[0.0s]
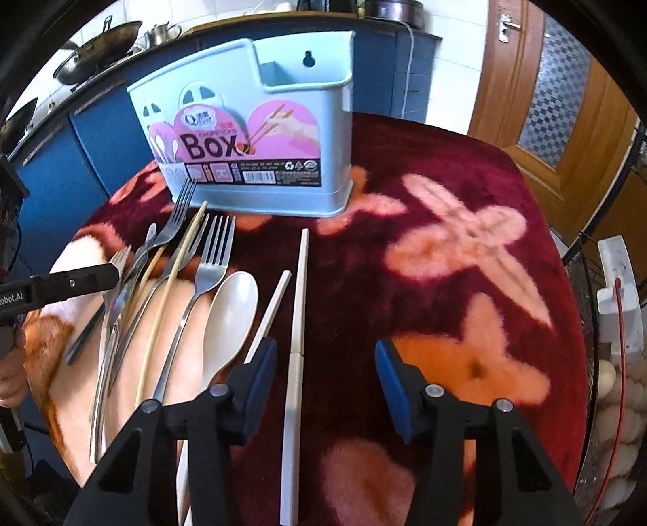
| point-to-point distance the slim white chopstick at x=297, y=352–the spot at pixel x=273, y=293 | 4 centimeters |
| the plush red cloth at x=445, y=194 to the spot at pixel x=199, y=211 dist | 22 centimeters |
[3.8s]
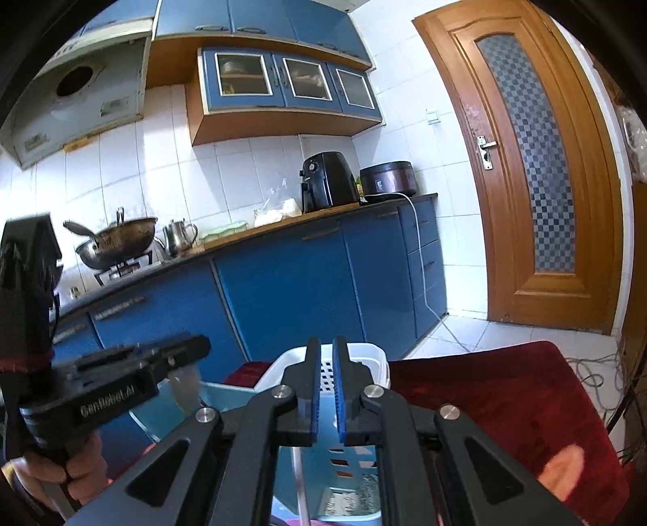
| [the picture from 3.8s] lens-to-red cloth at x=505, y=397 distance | 21 centimeters |
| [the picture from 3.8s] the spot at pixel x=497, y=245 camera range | 107 centimeters |
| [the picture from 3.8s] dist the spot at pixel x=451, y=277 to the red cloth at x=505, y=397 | 133 centimeters |
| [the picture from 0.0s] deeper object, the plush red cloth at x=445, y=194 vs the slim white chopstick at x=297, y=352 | the plush red cloth |
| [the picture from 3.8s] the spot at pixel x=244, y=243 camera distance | 66 centimeters |
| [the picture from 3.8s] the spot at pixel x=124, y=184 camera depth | 78 centimeters |
